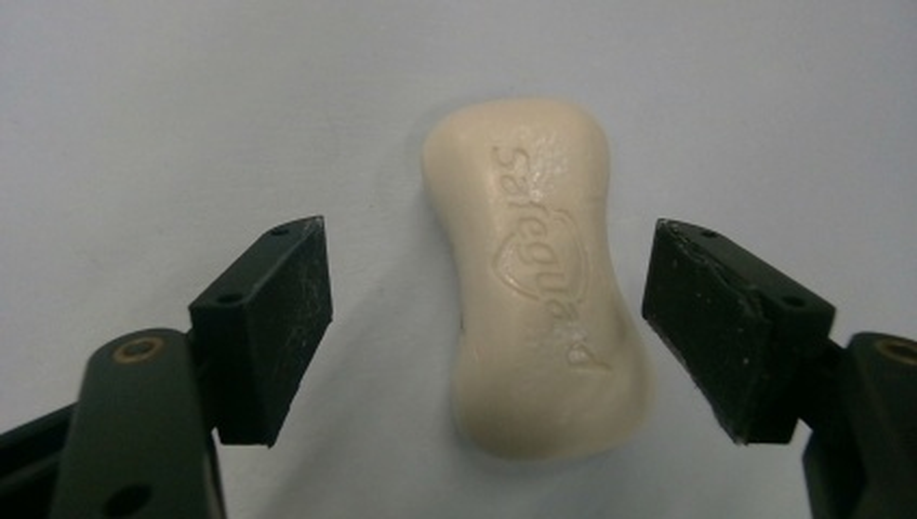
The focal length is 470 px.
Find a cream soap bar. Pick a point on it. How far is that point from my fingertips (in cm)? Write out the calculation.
Where the fingertips would meet: at (479, 239), depth ≈ 10.8 cm
Cream soap bar: at (552, 383), depth ≈ 10.8 cm
Forward = object depth − fingertip depth = 10.8 − 10.8 = 0.0 cm
Right of the fingertips ≈ 1.7 cm
Down from the fingertips ≈ 3.3 cm
Total distance = √(forward² + right² + down²) = √(0.0² + 1.7² + 3.3²) = 3.7 cm
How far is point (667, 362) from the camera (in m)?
0.142
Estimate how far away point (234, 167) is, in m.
0.143
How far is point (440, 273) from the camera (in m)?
0.142
